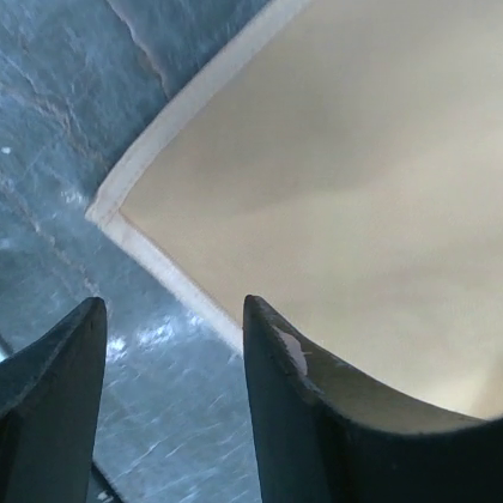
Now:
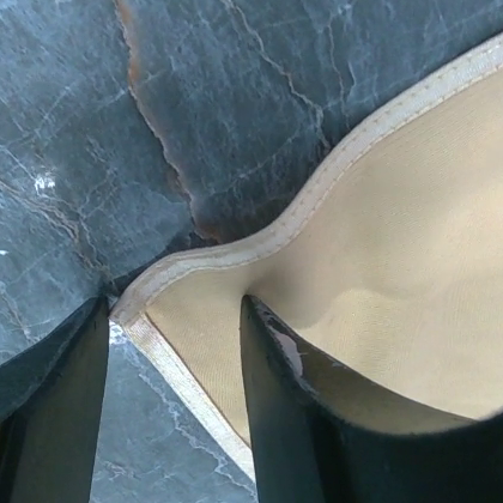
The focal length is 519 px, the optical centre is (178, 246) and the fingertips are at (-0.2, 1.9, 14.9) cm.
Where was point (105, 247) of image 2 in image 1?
[95, 134]
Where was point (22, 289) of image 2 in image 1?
[28, 185]
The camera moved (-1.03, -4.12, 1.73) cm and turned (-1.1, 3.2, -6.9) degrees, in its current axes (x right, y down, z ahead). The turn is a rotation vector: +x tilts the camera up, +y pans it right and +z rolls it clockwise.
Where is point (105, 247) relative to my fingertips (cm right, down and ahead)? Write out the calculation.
Same point in image 1: (95, 134)
Lens distortion: small
With the camera's turn undone = (95, 134) rotated by (1.1, -3.2, 6.9) degrees = (80, 111)
Disparity in y = 111 - 247 = -136 px
Pixels from centre = 111 - 246 = -135 px
Depth = (focal length × move down - pixels from centre × move ahead) / disparity = (519 × (-4.12) - (-135) × 1.73) / (-136) = (-2138.28 - (-233.55)) / (-136) = -1904.73 / (-136) = 14.0 cm
Right of the camera = (x - centre x) × depth / focal length = (105 - 178) × 14.0 / 519 = -2.0 cm
Down from the camera = (y - centre y) × depth / focal length = (247 - 246) × 14.0 / 519 = 0.0 cm
Offset = (right, down, depth) - fingertips = (-2.0, 0.0, 14.0) - (-0.2, 1.9, 14.9) = (-1.8, -1.9, -0.9) cm
Between the fingers? no
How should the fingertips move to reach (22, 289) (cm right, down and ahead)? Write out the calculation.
Same point in image 1: (28, 185)
Lens distortion: small
With the camera's turn undone = (28, 185) rotated by (1.1, -3.2, 6.9) degrees = (5, 154)
Disparity in y = 154 - 289 = -135 px
Pixels from centre = 154 - 246 = -92 px
Depth = (focal length × move down - pixels from centre × move ahead) / disparity = (519 × (-4.12) - (-92) × 1.73) / (-135) = (-2138.28 - (-159.16)) / (-135) = -1979.12 / (-135) = 14.7 cm
Right of the camera = (x - centre x) × depth / focal length = (22 - 178) × 14.7 / 519 = -4.4 cm
Down from the camera = (y - centre y) × depth / focal length = (289 - 246) × 14.7 / 519 = 1.2 cm
Offset = (right, down, depth) - fingertips = (-4.4, 1.2, 14.7) - (-0.2, 1.9, 14.9) = (-4.2, -0.7, -0.2) cm
Between the fingers? maybe
